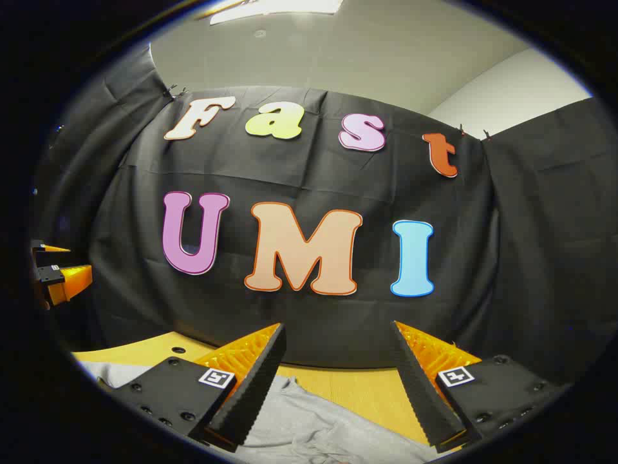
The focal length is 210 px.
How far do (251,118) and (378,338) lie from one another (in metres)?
1.159

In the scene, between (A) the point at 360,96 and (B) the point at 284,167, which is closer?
(B) the point at 284,167

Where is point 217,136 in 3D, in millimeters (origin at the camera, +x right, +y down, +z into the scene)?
(-422, -477, 766)

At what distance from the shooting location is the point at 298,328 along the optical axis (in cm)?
62.3

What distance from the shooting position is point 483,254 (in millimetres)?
672

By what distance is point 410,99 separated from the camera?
200.9 centimetres

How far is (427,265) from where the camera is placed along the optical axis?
2.190ft

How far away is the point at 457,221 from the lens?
2.367ft

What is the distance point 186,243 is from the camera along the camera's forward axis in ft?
2.148

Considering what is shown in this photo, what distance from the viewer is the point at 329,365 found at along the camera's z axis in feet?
1.950

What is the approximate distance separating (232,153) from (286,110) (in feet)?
1.219

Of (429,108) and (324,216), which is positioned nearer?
(324,216)

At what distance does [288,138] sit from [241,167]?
9.53 inches

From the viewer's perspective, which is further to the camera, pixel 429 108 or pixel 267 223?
pixel 429 108

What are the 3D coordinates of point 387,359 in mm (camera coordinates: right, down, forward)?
(268, 530, 579)

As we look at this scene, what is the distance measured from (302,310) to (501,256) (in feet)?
3.004

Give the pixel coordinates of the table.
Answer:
[370,393]

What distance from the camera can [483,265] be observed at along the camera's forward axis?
25.79 inches
